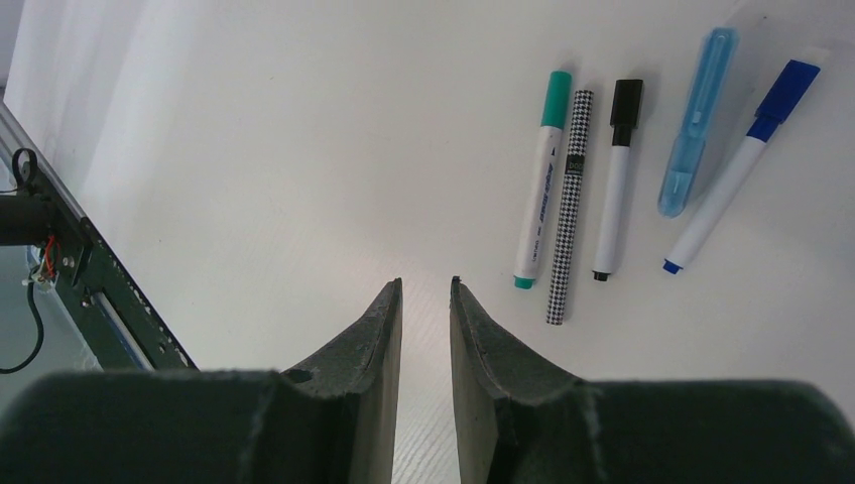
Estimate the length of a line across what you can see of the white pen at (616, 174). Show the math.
Physical size ~ 10.4 cm
Edges: (601, 281), (630, 80)
Apparent size = sqrt((630 - 601)**2 + (281 - 80)**2) = 203 px
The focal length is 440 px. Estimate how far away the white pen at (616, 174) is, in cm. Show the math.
Distance from the camera = focal length * physical size / apparent size = 440 * 10.4 / 203 = 22.5 cm
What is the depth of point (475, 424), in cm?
7.2
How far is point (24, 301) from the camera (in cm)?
61.0
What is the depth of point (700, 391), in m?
0.034
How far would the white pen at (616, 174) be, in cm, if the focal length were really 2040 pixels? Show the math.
Distance from the camera = focal length * physical size / apparent size = 2040 * 10.4 / 203 = 104.5 cm
